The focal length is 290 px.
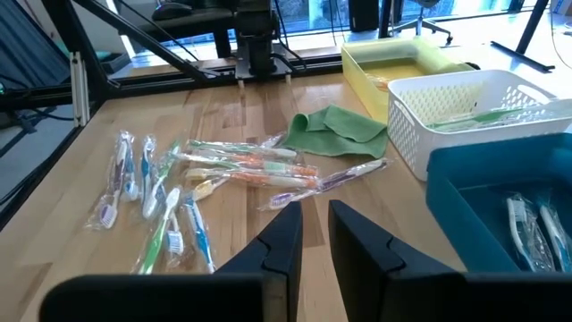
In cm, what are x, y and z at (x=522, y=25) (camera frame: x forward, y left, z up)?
(332.3, -267.3, 156.7)

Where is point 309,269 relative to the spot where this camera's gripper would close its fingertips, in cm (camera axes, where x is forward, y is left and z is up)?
(19.0, -0.8, -9.4)

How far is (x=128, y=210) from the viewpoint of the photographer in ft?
1.231

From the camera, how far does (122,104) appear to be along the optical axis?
2.040 ft

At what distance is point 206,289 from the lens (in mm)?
35

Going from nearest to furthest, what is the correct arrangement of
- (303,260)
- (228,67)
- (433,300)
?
(433,300), (303,260), (228,67)

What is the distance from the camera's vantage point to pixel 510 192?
356 millimetres

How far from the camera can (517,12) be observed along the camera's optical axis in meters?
3.658

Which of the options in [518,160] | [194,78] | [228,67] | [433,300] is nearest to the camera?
[433,300]

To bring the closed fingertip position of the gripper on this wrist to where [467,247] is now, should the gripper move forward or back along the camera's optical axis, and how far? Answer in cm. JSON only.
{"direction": "forward", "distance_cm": 17.0}

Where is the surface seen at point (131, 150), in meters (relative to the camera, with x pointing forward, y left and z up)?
(0.469, 0.261, 0.016)

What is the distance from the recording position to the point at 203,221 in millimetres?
357

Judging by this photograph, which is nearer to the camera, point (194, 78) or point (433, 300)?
point (433, 300)

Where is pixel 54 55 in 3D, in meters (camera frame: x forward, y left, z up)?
(2.596, 2.156, 0.958)

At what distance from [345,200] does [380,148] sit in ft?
0.393

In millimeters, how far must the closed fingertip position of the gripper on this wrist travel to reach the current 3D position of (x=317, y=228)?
238

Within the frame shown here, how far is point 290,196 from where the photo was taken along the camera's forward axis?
377 mm

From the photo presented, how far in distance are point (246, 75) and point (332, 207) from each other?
0.591 metres

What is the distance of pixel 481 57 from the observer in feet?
8.982

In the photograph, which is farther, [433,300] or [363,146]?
[363,146]

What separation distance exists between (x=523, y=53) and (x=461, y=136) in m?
3.242

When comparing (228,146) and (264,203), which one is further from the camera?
(228,146)

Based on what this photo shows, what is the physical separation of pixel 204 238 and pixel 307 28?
3.645 metres

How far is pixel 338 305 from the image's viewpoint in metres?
0.269

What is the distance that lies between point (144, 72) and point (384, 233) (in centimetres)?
78.3

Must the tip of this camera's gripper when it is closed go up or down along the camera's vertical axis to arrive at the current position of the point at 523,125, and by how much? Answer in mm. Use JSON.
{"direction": "up", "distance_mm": 59}

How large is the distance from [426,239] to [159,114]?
1.690ft
